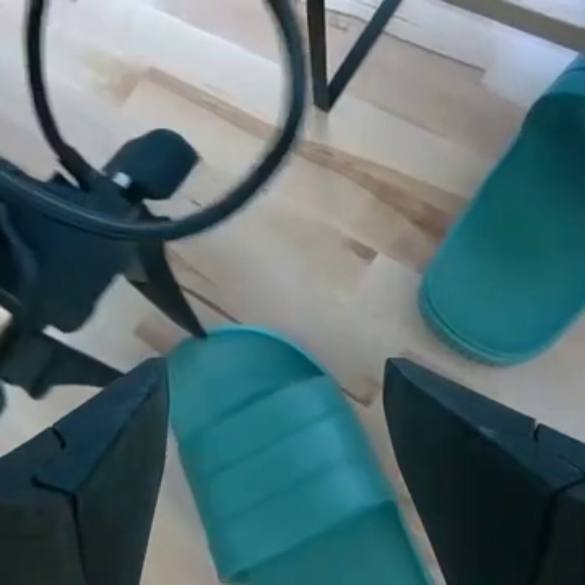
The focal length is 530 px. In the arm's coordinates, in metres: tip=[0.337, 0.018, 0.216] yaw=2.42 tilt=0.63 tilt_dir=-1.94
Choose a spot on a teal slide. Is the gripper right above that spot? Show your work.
Teal slide: pixel (291, 488)
Where the gripper would land: (348, 403)
Gap right in the picture ≈ -0.032 m
Gap up in the picture ≈ -0.047 m
Picture right, in the arm's axes = (cos(yaw), sin(yaw)) = (cos(2.42), sin(2.42)) = (-0.751, 0.661)
Picture up, in the arm's axes = (-sin(yaw), cos(yaw)) = (-0.661, -0.751)
Move = gap right * picture right + gap up * picture up = -0.032 * (-0.751, 0.661) + (-0.047) * (-0.661, -0.751) = (0.055, 0.014) m
New position = tip + move = (0.337, 0.018) + (0.055, 0.014) = (0.392, 0.032) m
Distance to move = sqrt(0.055^2 + 0.014^2) = 0.057 m
Lined up (within 0.02 m)? 0.057 >= 0.02, so no
